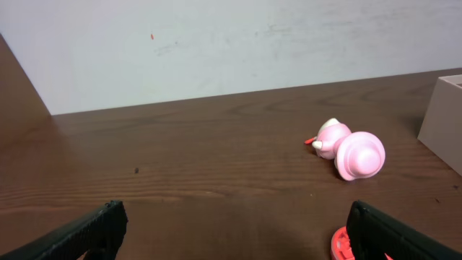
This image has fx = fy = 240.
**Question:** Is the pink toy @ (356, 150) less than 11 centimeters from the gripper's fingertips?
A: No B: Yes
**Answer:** A: No

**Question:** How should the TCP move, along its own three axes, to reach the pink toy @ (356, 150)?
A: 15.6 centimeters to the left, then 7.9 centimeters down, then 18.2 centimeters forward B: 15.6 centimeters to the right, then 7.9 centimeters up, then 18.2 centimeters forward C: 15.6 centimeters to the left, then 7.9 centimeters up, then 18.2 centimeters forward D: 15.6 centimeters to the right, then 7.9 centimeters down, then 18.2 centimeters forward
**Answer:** D: 15.6 centimeters to the right, then 7.9 centimeters down, then 18.2 centimeters forward

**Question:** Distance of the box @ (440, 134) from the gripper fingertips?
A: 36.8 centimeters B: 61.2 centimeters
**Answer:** A: 36.8 centimeters

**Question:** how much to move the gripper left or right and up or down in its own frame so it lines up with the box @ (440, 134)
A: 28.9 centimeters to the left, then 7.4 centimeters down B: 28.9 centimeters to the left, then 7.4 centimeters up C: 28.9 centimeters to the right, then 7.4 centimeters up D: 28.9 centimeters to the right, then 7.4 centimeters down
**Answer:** D: 28.9 centimeters to the right, then 7.4 centimeters down

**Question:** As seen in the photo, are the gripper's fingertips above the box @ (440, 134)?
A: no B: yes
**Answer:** A: no

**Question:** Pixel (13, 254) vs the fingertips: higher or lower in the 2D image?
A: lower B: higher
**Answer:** A: lower

